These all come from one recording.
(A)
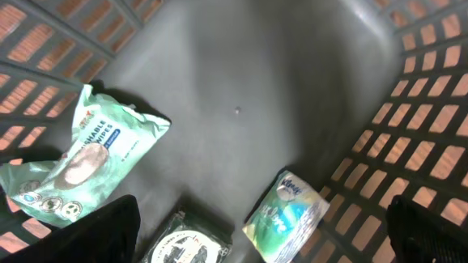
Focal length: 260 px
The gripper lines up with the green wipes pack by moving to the left.
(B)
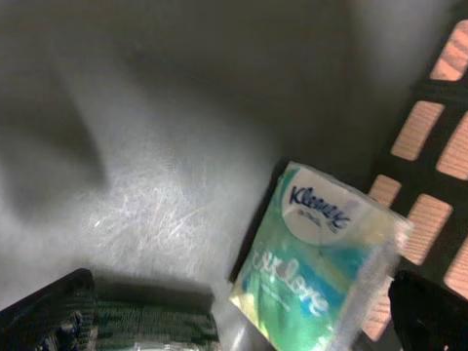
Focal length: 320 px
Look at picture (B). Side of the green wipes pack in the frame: right.
